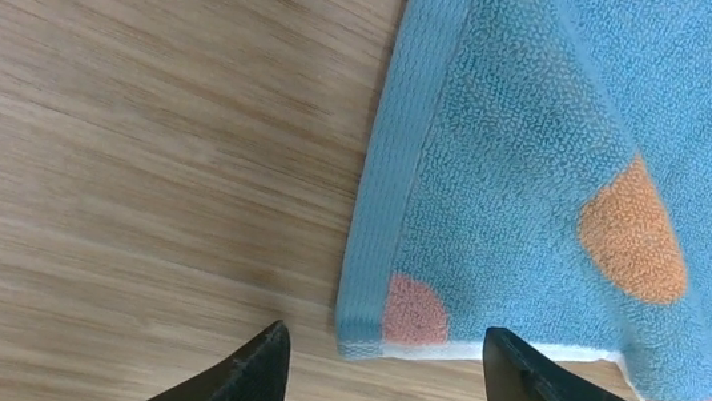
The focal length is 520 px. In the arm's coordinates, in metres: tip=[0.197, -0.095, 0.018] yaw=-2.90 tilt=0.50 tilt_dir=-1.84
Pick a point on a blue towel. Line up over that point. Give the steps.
Blue towel: pixel (594, 179)
Where the gripper would land: (381, 318)
Gap right in the picture: about 0.064 m
Gap up in the picture: about 0.041 m
Picture right, in the arm's axes = (cos(yaw), sin(yaw)) = (cos(-2.90), sin(-2.90)) = (-0.971, -0.239)
Picture up, in the arm's axes = (-sin(yaw), cos(yaw)) = (0.239, -0.971)
Move = gap right * picture right + gap up * picture up = 0.064 * (-0.971, -0.239) + 0.041 * (0.239, -0.971) = (-0.052, -0.055) m
Goal = tip + move = (0.197, -0.095) + (-0.052, -0.055) = (0.145, -0.150) m
Length of the move = sqrt((-0.052)^2 + (-0.055)^2) = 0.076 m
Already lined up (within 0.02 m)? 0.076 >= 0.02, so no
